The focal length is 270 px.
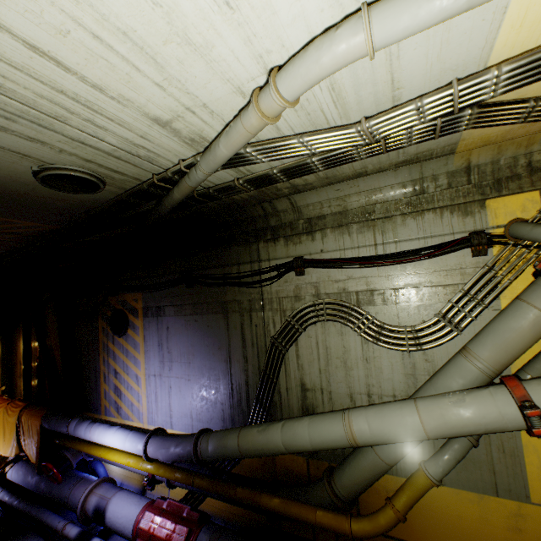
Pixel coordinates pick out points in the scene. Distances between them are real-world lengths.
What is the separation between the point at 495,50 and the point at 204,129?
9.03ft

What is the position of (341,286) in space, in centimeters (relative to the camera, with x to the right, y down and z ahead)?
(136, 30, 522)

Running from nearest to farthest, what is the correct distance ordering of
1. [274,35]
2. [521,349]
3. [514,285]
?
1. [274,35]
2. [521,349]
3. [514,285]

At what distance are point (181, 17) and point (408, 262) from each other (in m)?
4.41

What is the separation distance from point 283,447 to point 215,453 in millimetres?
1422

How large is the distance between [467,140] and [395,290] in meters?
2.45

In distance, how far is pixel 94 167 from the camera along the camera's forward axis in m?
3.65

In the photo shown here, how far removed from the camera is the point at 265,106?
2.38 metres

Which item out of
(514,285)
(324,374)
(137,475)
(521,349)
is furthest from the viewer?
(137,475)

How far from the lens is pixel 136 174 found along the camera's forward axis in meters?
3.94

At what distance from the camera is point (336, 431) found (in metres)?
3.98

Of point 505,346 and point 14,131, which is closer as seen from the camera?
point 14,131

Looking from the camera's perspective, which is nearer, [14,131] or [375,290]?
[14,131]

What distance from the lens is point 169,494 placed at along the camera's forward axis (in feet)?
23.0

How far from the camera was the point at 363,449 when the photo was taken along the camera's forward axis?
4340 millimetres

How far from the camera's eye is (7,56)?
197cm

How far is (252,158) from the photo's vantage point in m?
3.47

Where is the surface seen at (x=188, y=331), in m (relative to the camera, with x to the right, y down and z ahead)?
(-2.09, 1.57, 6.92)

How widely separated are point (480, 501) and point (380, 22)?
6.20 metres

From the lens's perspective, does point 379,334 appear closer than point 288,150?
No

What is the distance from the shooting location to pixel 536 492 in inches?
152

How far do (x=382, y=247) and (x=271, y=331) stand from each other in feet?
9.27

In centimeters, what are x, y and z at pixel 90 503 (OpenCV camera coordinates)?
(-433, 561, 652)
